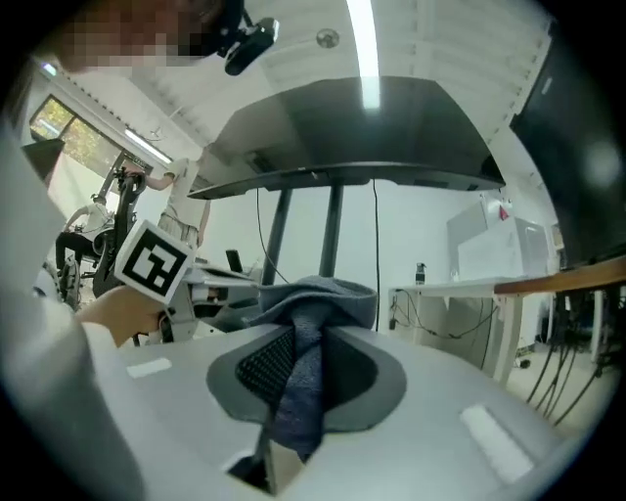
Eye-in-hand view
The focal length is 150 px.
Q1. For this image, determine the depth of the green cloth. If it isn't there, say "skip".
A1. skip

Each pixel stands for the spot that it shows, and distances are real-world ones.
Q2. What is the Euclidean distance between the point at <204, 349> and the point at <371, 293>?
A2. Best guess: 4.2 in.

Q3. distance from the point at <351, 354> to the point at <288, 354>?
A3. Around 1.8 in, point to point.

